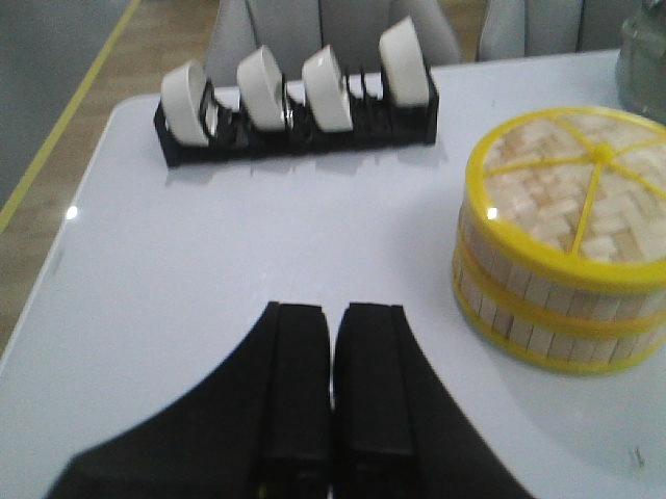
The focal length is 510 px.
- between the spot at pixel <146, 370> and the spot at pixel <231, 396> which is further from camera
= spot at pixel <146, 370>
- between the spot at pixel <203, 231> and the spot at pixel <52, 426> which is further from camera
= spot at pixel <203, 231>
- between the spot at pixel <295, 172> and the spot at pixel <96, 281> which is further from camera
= spot at pixel <295, 172>
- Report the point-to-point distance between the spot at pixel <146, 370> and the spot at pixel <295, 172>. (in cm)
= 34.4
